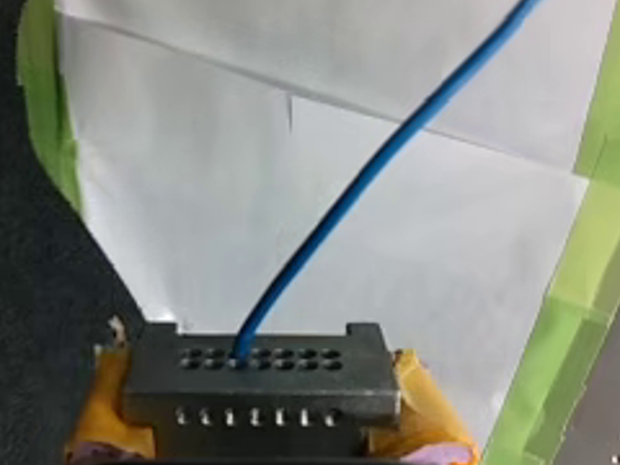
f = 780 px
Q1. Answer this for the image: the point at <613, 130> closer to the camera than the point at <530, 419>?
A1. yes

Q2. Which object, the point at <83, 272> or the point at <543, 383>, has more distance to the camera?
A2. the point at <83, 272>

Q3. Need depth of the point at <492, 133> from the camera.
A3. 468 millimetres

